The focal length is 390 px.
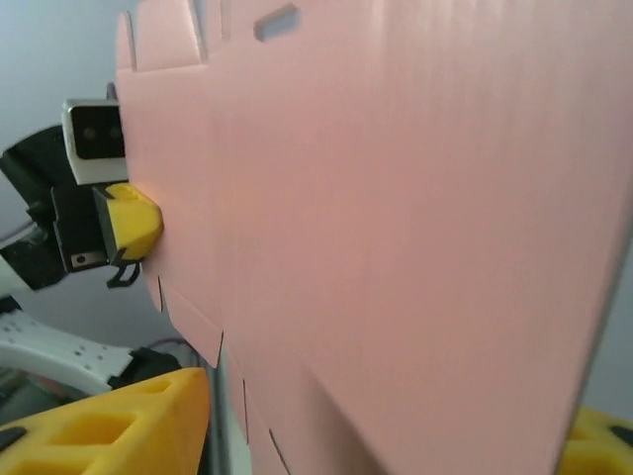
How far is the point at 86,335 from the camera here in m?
0.773

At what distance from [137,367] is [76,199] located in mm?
309

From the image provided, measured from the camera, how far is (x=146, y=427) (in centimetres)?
6.4

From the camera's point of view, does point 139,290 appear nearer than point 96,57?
No

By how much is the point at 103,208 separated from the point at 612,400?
0.463 meters

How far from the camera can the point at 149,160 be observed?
0.257 meters

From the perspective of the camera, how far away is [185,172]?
8.14 inches

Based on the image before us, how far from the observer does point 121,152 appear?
310 millimetres

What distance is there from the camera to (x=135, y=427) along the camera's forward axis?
0.066m

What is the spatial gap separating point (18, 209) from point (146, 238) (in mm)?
448

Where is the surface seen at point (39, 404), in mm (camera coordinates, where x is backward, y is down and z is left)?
(-577, 252, 421)

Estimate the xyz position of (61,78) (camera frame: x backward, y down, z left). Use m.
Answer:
(-0.528, -0.219, 0.354)

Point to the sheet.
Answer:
(396, 219)

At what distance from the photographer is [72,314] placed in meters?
0.745

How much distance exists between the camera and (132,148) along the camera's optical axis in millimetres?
289

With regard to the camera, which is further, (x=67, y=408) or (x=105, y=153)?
(x=105, y=153)

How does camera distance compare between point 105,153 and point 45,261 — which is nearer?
point 105,153

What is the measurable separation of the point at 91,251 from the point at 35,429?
0.278 meters
